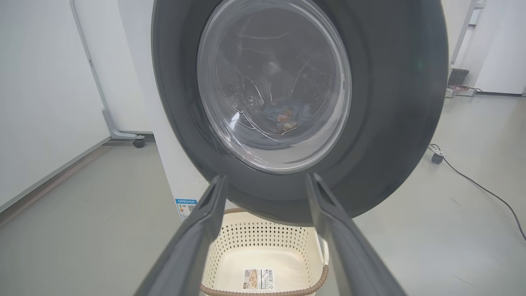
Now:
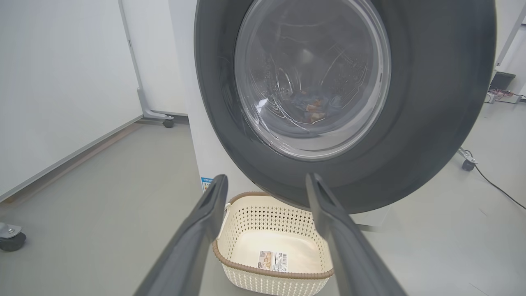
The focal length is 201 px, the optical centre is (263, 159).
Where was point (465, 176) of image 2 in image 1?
[435, 169]
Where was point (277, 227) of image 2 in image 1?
[261, 243]
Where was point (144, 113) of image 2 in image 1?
[112, 134]
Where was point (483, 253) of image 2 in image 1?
[461, 242]
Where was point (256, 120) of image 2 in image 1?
[226, 135]
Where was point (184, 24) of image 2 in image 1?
[141, 42]
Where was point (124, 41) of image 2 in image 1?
[84, 61]
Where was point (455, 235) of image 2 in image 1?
[433, 228]
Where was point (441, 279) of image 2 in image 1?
[425, 275]
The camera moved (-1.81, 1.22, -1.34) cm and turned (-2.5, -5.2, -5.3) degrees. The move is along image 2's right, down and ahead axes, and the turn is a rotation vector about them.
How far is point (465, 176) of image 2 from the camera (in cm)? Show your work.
Same point in image 1: (435, 169)
Lens distortion: too large to triangulate
Depth by eye: about 92.2 cm
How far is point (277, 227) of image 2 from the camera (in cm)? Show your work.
Same point in image 1: (261, 243)
Lens distortion: small
With the camera's turn undone = (261, 243) rotated by (2.5, 5.2, 5.3) degrees = (272, 233)
Shift in y = 233 - 227 = 6 px, too small to triangulate
Depth by eye: about 60.9 cm
